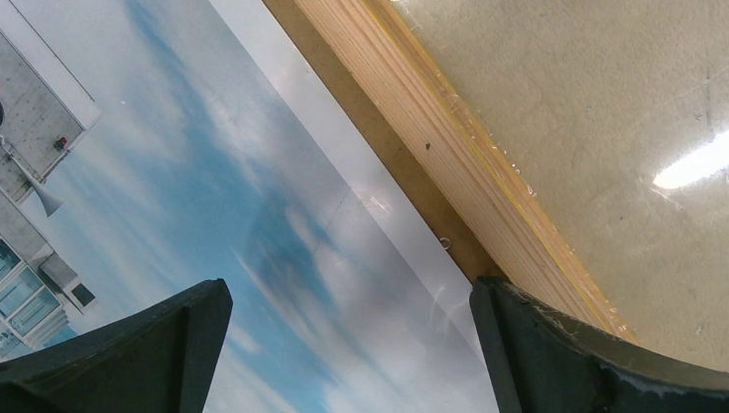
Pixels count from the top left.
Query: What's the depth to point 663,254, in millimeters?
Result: Around 139 millimeters
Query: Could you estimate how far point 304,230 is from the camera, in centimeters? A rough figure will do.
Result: Around 16 centimeters
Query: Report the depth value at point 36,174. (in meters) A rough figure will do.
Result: Around 0.18 meters
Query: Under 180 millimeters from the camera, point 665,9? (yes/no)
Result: Yes
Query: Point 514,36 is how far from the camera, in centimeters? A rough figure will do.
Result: Around 13 centimeters
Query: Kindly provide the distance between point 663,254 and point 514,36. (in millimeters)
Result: Around 88 millimeters
